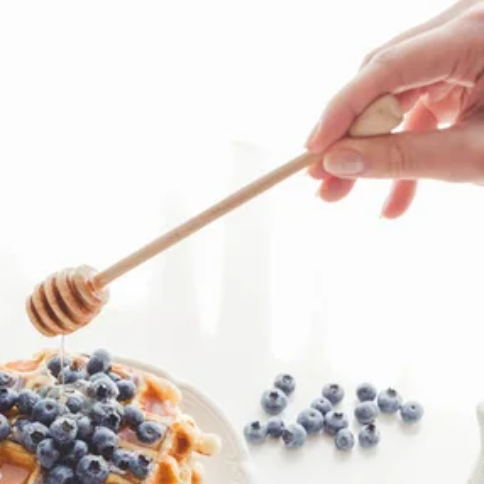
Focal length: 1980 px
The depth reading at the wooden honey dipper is 94.9 cm.
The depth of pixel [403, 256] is 118.7 cm.
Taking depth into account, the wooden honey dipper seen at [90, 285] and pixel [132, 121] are 34.4 cm apart.
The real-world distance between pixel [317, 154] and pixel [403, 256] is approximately 25.3 cm.
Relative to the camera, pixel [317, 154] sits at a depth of 94.5 cm.
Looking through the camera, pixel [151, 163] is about 123.2 cm away.
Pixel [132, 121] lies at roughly 126.3 cm from the camera.
